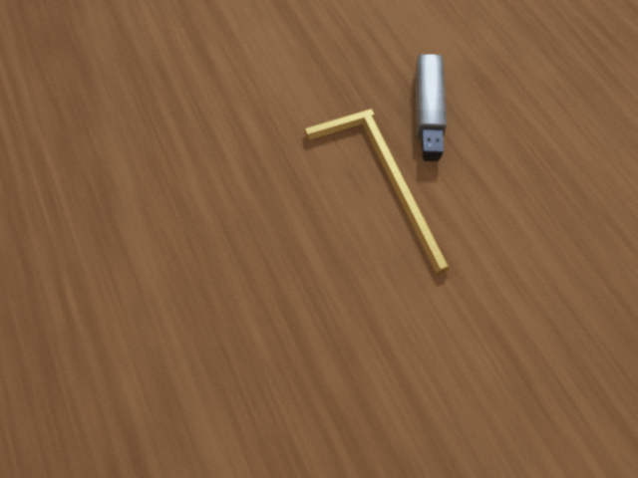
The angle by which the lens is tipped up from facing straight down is 27 deg.
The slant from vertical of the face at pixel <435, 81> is 90 deg.
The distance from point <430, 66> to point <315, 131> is 2.3 inches.
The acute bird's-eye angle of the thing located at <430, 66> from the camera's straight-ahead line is 3 deg.
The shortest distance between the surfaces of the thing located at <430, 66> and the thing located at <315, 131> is 0.4 inches.
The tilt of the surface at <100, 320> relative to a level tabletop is 0 deg.
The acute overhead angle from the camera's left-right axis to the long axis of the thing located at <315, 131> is 70 deg.
